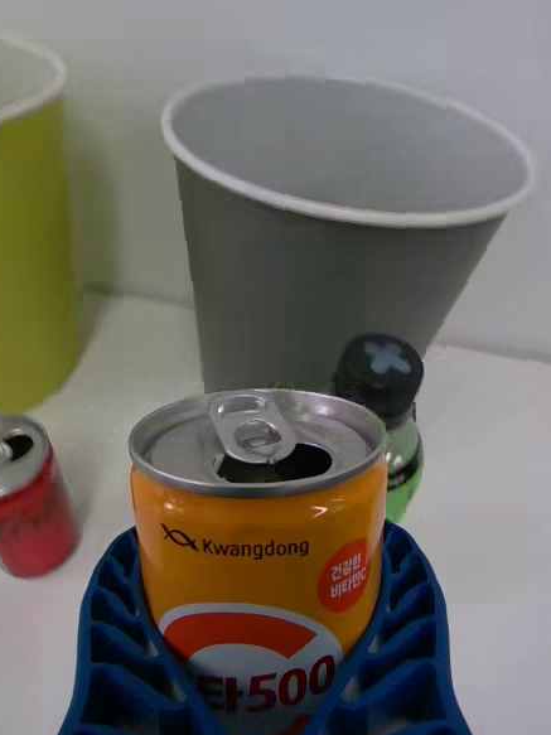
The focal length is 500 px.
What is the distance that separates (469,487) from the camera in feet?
1.29

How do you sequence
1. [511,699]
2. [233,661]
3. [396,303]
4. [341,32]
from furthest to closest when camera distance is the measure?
[341,32]
[511,699]
[396,303]
[233,661]

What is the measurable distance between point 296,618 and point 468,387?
41.9cm

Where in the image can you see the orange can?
(261,551)

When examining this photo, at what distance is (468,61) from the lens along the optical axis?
332mm

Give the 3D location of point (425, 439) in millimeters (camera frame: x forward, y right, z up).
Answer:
(421, 126, -61)

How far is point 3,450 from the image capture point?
25.2 cm

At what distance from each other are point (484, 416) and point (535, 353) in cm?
11.8

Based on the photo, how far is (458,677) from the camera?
0.30 meters

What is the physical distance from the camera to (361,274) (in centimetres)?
23.5

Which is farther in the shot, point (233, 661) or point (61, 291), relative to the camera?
point (61, 291)

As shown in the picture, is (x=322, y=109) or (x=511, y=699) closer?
(x=511, y=699)

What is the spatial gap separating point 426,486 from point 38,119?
1.185 ft

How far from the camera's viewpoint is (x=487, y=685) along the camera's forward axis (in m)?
0.30

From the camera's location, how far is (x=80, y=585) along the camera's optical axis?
307 millimetres

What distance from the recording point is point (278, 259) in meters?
0.24

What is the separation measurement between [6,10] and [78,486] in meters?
0.34

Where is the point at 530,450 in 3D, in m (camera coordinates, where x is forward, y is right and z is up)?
(0.425, 0.217, -0.071)
